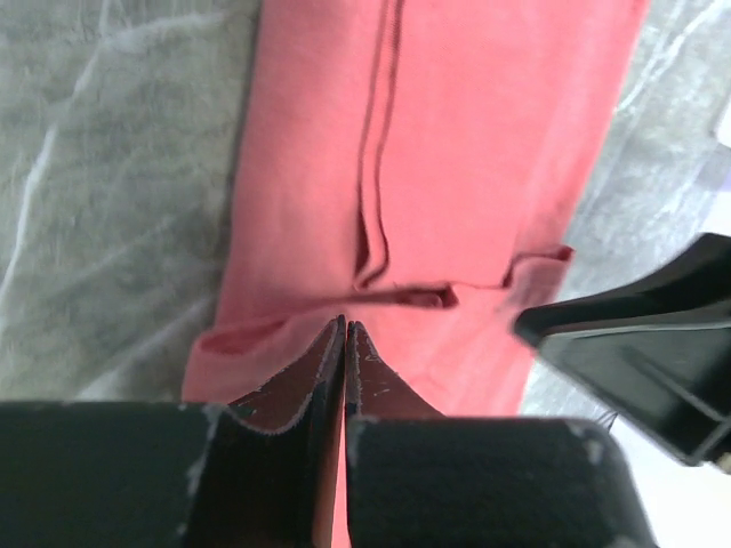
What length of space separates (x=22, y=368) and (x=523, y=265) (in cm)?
21.5

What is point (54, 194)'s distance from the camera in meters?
0.101

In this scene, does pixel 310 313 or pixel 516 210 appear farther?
pixel 516 210

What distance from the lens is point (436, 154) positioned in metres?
0.169

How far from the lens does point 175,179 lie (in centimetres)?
11.8

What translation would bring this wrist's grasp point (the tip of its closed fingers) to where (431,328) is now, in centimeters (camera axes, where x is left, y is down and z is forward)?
(-3.6, 0.5, 4.9)

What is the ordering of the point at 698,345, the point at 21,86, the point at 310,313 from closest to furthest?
the point at 21,86
the point at 310,313
the point at 698,345

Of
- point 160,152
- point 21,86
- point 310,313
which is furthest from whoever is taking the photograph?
point 310,313

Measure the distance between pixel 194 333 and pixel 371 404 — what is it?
82 mm

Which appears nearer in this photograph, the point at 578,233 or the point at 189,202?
the point at 189,202

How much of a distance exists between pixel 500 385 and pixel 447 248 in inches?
5.26

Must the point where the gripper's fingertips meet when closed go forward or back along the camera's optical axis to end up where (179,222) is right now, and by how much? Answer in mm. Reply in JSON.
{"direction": "back", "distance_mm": 26}

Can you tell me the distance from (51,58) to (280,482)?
0.317 ft

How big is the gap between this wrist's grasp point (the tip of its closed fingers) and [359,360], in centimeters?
4.5

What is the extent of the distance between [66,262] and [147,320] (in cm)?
2.8

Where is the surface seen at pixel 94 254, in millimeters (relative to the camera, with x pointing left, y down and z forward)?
(68, -6, 112)

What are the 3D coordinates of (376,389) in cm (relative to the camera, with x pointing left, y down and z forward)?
(-0.2, 2.2, 8.7)

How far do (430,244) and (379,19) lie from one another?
3.30 inches

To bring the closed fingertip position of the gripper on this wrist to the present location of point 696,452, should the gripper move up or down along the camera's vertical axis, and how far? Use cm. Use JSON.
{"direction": "down", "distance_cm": 5.5}

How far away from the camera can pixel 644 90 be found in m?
0.292

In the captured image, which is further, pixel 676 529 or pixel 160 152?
pixel 676 529

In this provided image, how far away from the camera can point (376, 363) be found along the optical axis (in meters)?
0.103

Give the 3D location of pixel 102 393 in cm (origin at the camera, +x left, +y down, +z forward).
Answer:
(7.6, 3.4, 12.8)

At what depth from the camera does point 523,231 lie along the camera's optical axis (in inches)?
9.12

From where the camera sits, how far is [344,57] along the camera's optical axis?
0.424 ft

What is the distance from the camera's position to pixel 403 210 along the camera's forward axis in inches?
6.62

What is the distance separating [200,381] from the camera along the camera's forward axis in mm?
140
